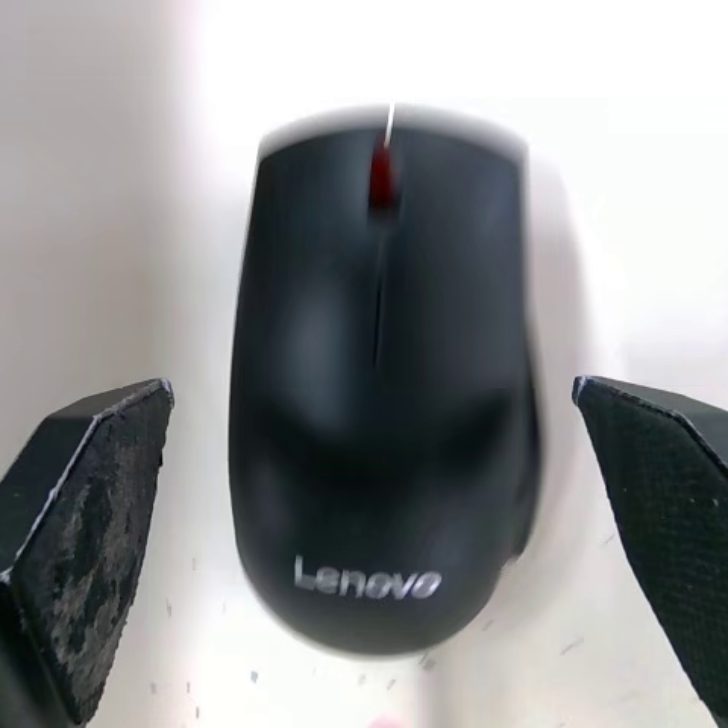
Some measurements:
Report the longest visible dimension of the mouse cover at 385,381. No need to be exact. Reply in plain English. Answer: I'd guess 10 cm.
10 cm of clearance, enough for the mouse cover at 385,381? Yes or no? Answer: yes
